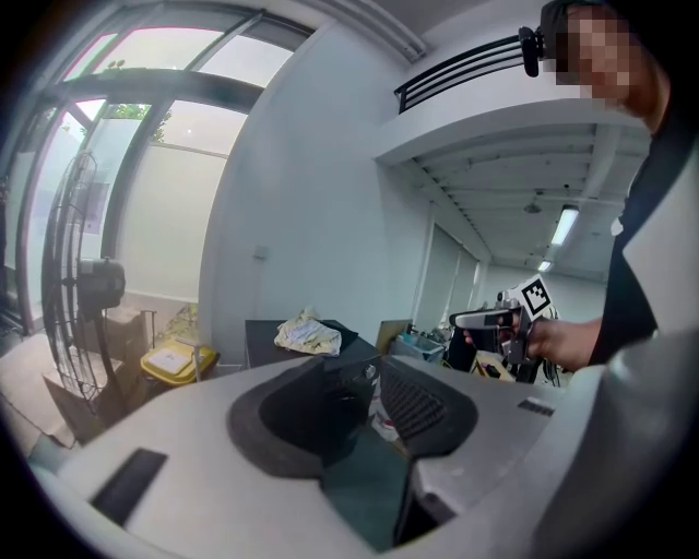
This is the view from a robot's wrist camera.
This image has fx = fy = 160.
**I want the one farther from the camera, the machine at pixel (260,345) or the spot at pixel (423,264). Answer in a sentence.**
Of the two, the machine at pixel (260,345) and the spot at pixel (423,264), the farther is the spot at pixel (423,264).

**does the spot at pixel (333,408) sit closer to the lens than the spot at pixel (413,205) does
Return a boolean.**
True

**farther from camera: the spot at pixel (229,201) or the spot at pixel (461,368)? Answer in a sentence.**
From the camera's viewpoint, the farther of the spot at pixel (229,201) and the spot at pixel (461,368) is the spot at pixel (461,368).

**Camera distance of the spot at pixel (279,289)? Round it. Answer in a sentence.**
From the look of it, the spot at pixel (279,289) is 1.1 metres from the camera.

